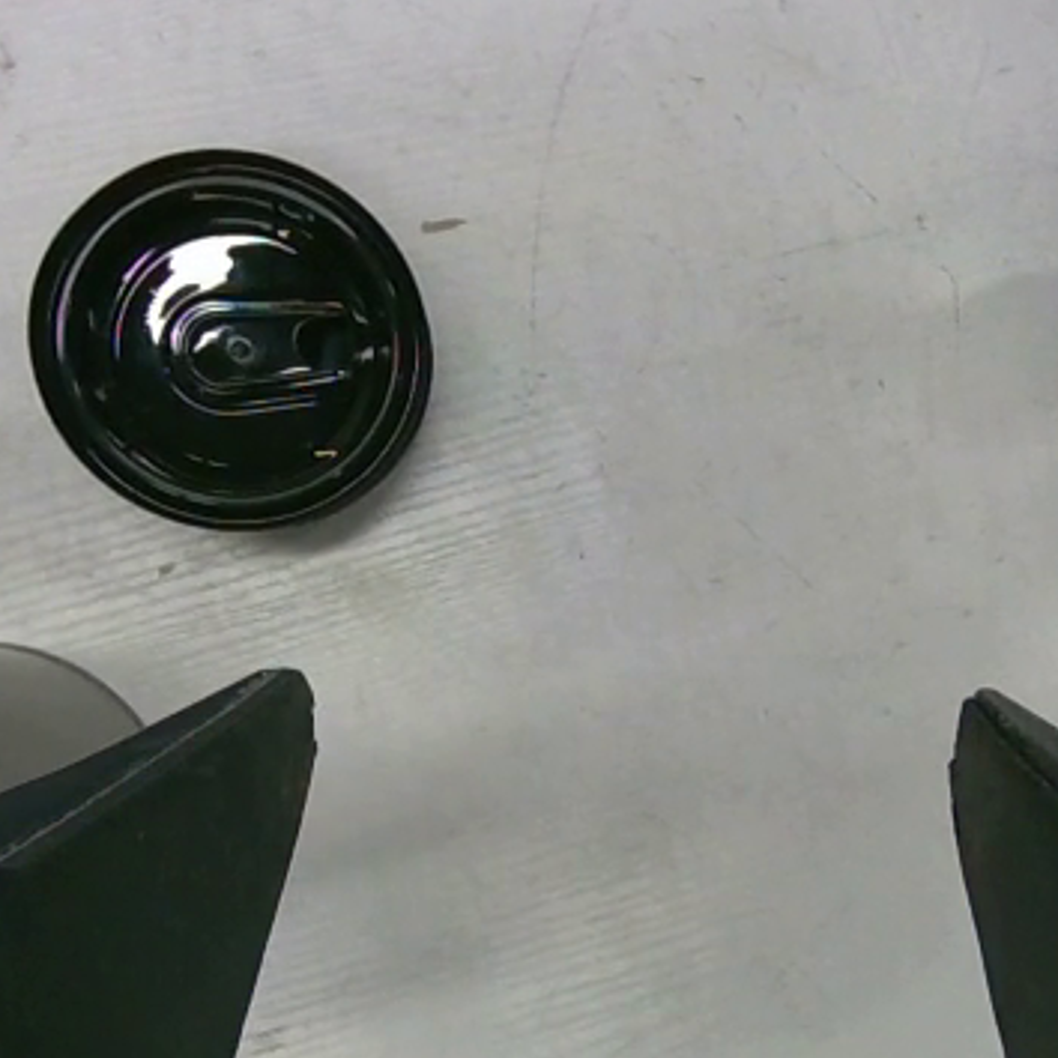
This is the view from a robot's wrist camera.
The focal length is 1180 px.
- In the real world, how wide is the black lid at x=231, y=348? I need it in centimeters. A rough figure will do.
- 9 cm
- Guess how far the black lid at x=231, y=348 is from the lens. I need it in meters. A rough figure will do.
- 0.29 m
